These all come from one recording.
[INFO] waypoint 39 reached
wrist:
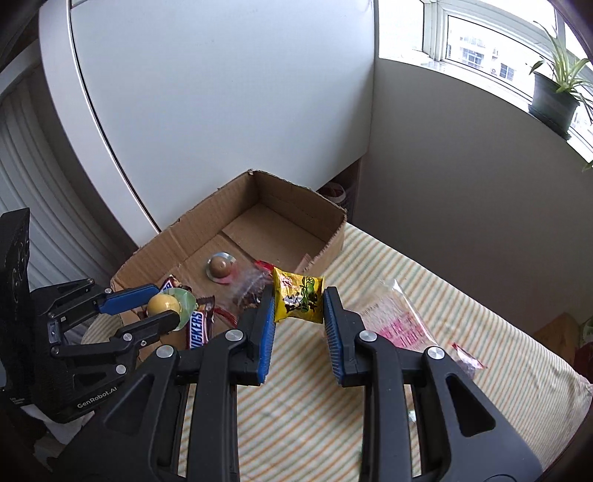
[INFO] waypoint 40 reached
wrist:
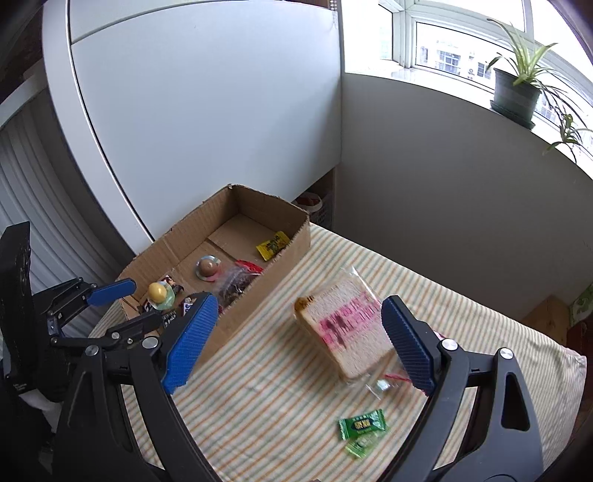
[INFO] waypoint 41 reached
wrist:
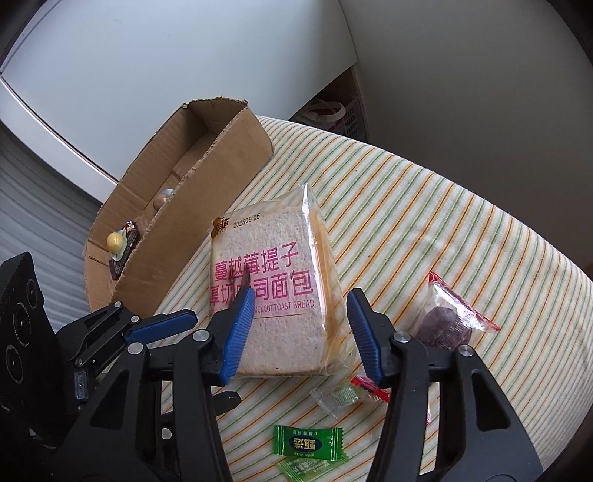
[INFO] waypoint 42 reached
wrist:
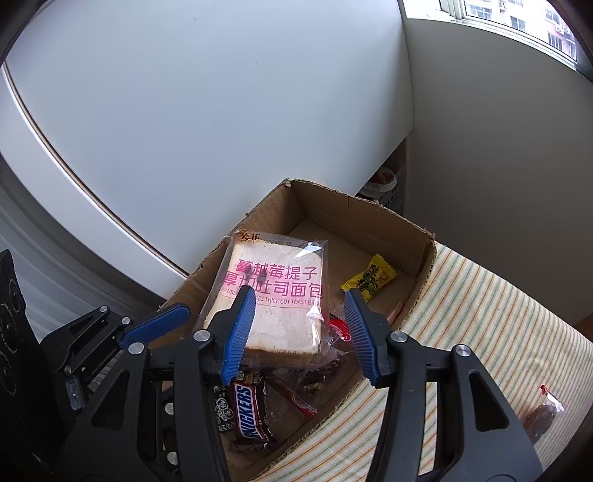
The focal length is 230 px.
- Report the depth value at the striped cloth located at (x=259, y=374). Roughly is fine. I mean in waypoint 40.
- 22cm
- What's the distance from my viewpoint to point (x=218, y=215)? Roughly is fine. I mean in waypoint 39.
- 31cm
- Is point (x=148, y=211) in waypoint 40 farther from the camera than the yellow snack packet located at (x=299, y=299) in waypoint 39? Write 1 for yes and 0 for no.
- 1
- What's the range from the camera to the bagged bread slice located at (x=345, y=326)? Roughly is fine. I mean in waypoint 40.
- 22cm
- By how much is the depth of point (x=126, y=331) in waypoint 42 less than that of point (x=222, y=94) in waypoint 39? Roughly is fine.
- 16cm
